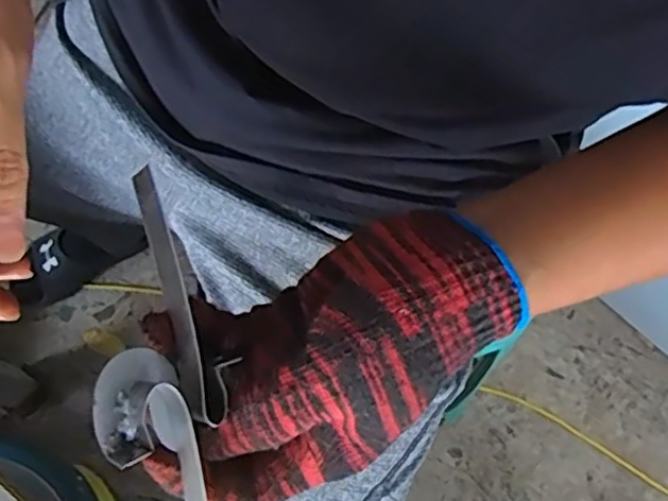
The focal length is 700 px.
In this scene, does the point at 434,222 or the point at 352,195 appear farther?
the point at 352,195

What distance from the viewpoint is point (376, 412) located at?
258mm

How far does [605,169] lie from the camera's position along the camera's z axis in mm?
322

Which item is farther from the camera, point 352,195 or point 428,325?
point 352,195

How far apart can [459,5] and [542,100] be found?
0.213 feet

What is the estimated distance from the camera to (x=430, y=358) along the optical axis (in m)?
0.260

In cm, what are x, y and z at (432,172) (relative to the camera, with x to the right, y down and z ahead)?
(6.0, -4.7, 44.5)

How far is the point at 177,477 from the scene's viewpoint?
0.265 meters

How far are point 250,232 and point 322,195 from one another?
0.062 m

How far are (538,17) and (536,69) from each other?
1.20 inches

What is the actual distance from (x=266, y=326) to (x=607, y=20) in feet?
0.591

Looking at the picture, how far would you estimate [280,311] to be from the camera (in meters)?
0.308

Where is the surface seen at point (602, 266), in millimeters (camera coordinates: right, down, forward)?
(107, 7, 288)

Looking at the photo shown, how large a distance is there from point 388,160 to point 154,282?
90.5cm

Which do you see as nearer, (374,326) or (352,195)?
(374,326)

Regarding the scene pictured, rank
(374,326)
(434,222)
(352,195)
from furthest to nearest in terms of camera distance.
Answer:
(352,195)
(434,222)
(374,326)

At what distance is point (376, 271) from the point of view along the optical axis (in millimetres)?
267

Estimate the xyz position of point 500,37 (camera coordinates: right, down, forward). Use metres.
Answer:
(0.071, -0.090, 0.315)

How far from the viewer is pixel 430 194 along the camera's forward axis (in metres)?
0.450

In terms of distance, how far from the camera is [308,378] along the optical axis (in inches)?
9.86

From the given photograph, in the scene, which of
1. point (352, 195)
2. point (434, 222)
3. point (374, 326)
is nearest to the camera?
point (374, 326)

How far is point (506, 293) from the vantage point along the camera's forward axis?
10.66 inches
